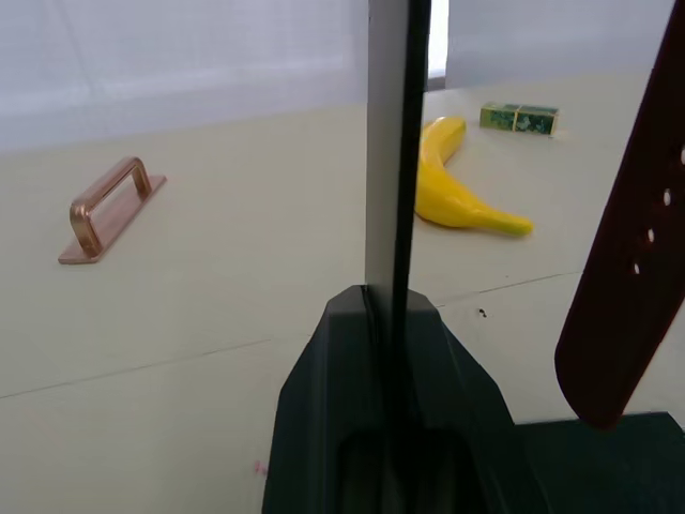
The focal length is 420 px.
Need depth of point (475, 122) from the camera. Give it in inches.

17.8 in.

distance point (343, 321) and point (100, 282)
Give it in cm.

24.7 cm.

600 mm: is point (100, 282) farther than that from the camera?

No.

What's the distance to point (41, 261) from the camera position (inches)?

11.6 in.

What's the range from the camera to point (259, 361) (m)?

0.203 m.

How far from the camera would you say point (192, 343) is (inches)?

8.5 in.

